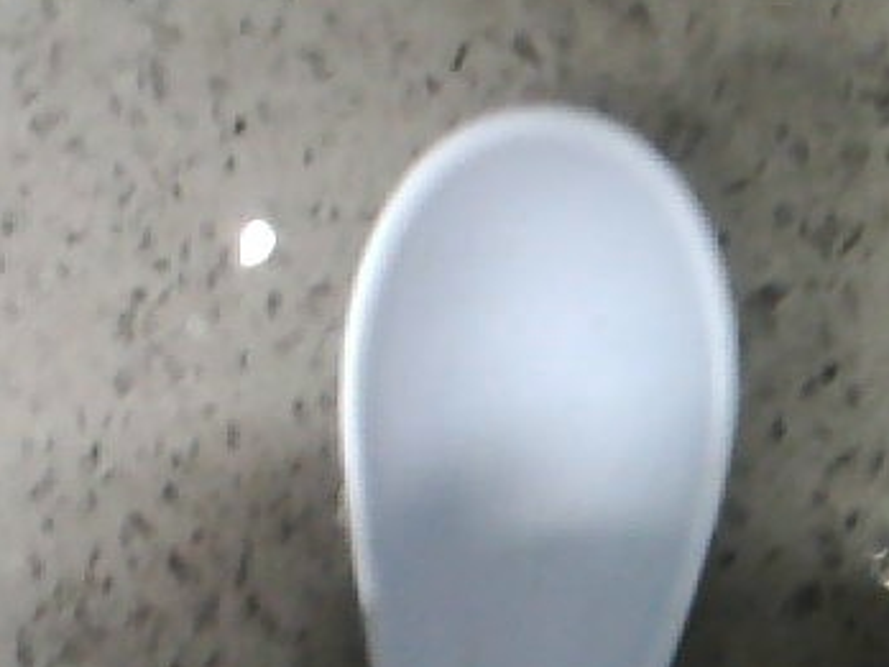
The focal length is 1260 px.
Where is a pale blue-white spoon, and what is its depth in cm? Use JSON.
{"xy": [545, 474], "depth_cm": 11.6}
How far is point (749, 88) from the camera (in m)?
0.123
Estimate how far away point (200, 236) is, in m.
0.132
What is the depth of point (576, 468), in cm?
11.6
